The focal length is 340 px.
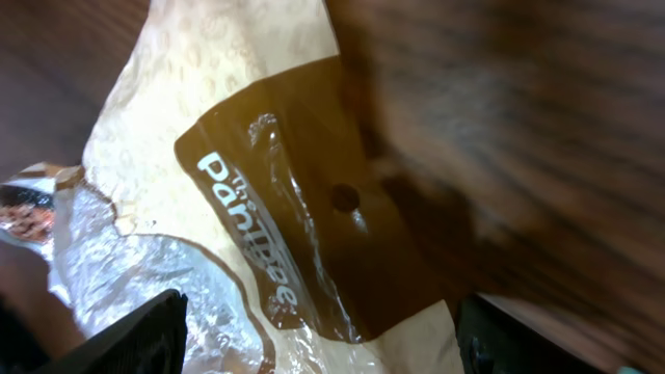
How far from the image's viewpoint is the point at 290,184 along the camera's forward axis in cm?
11.2

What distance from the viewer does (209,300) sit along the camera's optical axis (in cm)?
13.8

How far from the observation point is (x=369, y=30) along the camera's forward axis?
3.86 inches

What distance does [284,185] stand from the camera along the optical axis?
0.367ft

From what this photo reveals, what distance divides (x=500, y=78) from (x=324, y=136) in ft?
0.173

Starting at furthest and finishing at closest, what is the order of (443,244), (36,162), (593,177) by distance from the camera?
1. (36,162)
2. (443,244)
3. (593,177)

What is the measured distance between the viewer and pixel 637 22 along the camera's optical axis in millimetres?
72

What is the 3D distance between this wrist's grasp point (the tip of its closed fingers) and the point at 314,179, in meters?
0.040

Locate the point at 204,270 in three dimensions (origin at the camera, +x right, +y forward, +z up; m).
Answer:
(-0.052, 0.138, -0.035)

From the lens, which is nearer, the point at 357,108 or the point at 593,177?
the point at 593,177

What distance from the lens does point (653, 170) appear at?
0.077 m

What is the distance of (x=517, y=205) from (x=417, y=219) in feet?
0.094

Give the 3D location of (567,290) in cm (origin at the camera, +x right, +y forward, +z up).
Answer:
(6.6, 9.2, -2.9)

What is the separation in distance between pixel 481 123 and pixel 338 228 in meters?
0.053

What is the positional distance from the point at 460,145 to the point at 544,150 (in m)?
0.020

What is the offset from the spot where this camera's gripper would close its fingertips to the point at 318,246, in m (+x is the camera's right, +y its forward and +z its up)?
(-0.003, 0.017, 0.015)

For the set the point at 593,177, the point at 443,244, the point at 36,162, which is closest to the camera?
the point at 593,177

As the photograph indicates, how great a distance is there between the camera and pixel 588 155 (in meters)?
0.082

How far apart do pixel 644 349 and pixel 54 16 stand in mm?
267

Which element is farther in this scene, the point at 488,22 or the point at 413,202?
the point at 413,202

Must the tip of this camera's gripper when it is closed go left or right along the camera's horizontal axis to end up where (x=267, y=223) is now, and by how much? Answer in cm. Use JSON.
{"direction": "left", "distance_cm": 2.1}

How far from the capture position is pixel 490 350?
77 mm

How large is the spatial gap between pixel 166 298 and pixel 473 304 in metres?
0.077

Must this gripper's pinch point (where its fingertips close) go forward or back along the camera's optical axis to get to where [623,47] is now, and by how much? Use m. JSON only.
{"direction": "back", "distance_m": 0.021}

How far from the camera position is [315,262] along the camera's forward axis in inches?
4.44

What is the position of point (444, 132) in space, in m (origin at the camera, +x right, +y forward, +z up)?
(0.033, 0.096, 0.015)

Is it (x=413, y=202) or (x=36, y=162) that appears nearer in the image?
(x=413, y=202)
